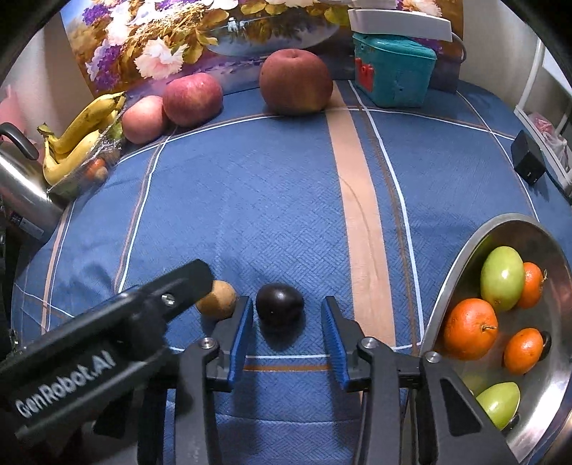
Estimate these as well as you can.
farthest of the teal box at (393, 72) and the spot at pixel (220, 292)	teal box at (393, 72)
camera distance difference the spot at pixel (205, 224) vs the spot at pixel (428, 252) (m)	0.036
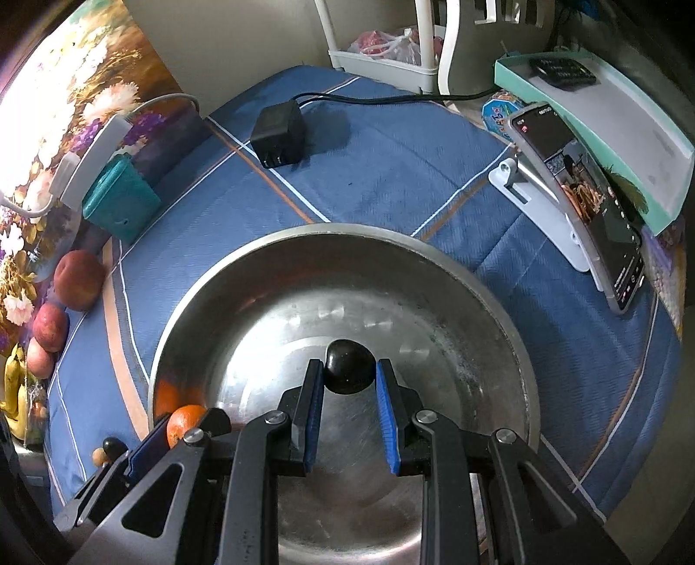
farthest of the dark plum at (350, 366) and the spot at pixel (511, 304)	spot at pixel (511, 304)
